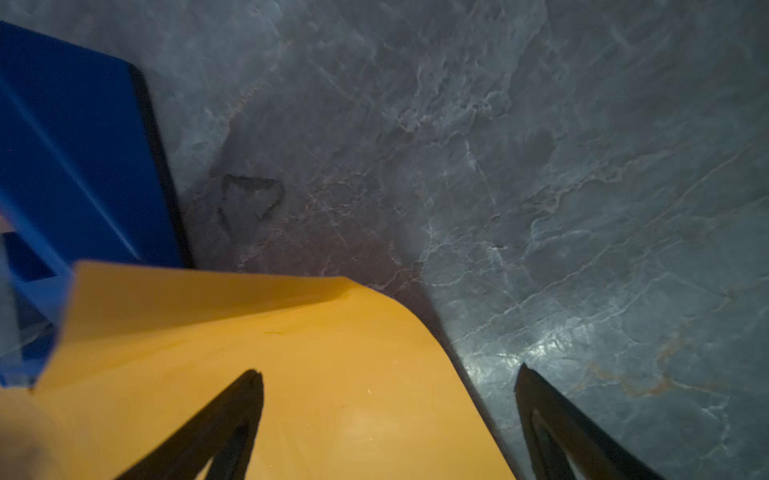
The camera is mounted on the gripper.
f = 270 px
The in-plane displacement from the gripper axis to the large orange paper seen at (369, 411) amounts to 0.4 inches left and 2.5 inches down.
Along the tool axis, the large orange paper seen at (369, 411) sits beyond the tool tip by 1.2 inches.
